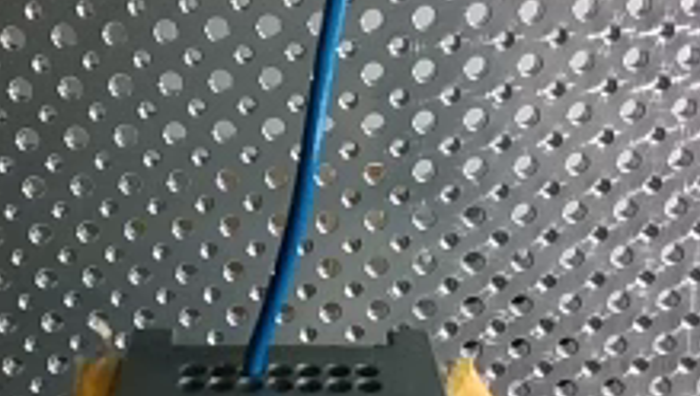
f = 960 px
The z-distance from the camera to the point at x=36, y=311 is 40.0 cm.
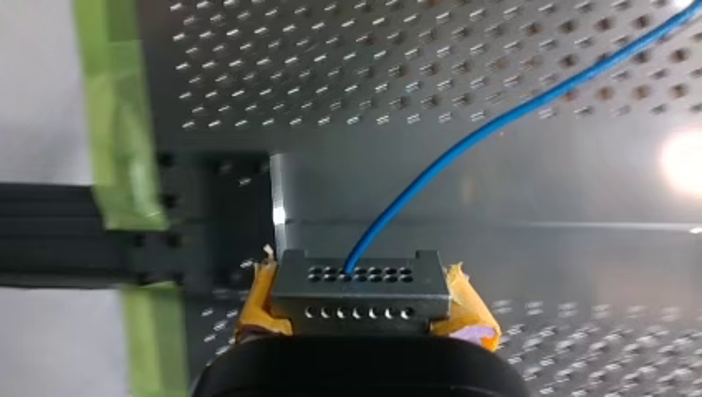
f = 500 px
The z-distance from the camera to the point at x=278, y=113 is 33.7 cm.
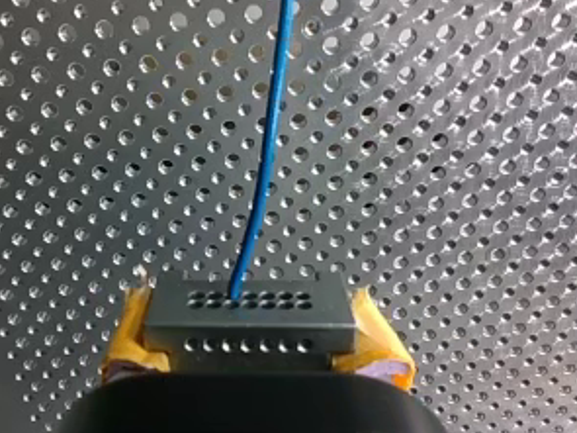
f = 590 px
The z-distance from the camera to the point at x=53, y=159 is 33.9 cm.
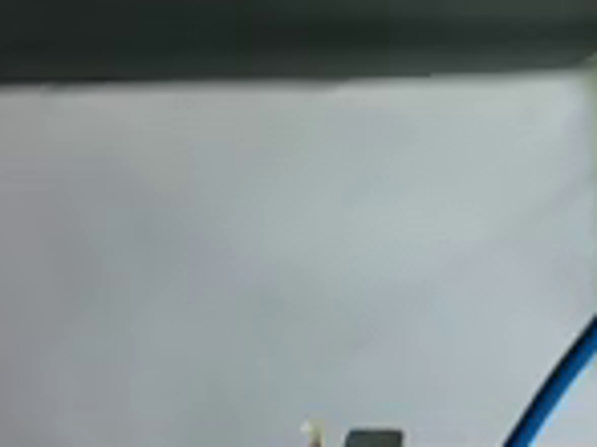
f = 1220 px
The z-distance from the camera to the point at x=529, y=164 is 35.1 cm.
